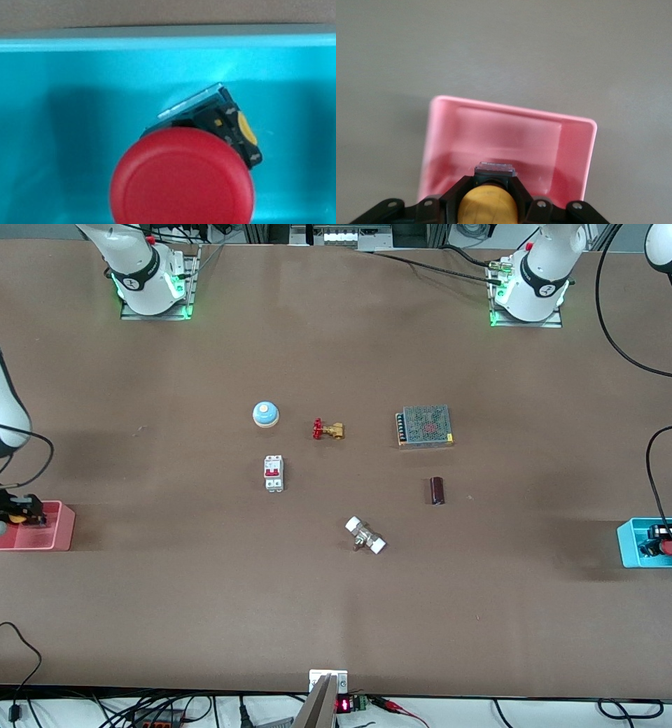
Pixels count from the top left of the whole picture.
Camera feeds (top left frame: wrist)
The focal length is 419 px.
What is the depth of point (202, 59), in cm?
18.3
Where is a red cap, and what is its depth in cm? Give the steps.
Pixel: (183, 197)
Edge pixels: (110, 196), (253, 196)
Size in the image = 253 - 110 = 143 px
Physical size ~ 3.7 cm
Depth = focal length * physical size / size in the image = 419 * 3.7 / 143 = 10.8 cm
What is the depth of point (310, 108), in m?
0.187
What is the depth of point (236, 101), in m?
0.187
